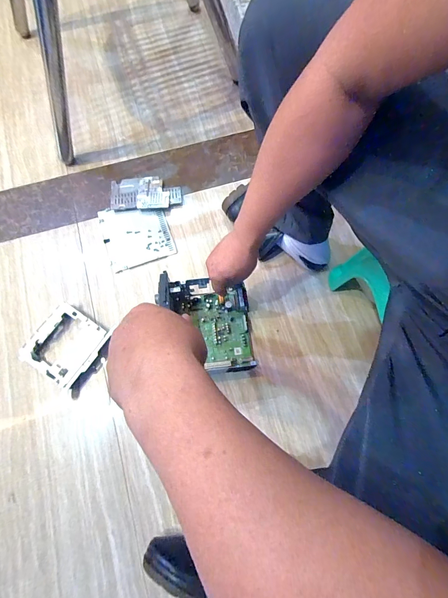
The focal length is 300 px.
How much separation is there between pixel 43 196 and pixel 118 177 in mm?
199

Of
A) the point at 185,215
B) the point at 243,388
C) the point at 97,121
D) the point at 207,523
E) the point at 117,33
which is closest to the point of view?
the point at 207,523

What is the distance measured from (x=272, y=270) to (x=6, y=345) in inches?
24.93

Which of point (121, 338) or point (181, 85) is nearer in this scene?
point (121, 338)

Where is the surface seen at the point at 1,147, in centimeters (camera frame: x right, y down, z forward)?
(-62.0, -42.2, 84.0)

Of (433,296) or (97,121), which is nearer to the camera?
(433,296)

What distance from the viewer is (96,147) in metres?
0.836

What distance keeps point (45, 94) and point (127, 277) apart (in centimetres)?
67.6

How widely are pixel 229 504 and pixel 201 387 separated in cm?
5.9

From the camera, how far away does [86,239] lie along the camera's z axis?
748mm

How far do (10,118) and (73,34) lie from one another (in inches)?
14.10

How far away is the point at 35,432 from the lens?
631mm

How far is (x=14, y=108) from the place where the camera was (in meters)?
0.889

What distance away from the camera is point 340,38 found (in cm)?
26.1

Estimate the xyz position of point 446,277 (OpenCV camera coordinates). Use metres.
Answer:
(0.236, -0.023, 0.319)

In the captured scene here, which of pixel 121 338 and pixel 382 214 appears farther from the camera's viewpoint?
pixel 382 214

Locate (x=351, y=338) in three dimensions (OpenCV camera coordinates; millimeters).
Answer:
(281, 87, 666)

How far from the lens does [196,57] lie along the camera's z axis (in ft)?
3.067

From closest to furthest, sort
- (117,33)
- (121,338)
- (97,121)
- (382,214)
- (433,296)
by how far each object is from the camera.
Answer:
1. (121,338)
2. (433,296)
3. (382,214)
4. (97,121)
5. (117,33)

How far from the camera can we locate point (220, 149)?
82.2cm

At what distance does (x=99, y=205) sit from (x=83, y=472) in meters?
0.624

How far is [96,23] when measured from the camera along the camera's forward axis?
3.213 ft

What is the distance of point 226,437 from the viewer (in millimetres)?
152
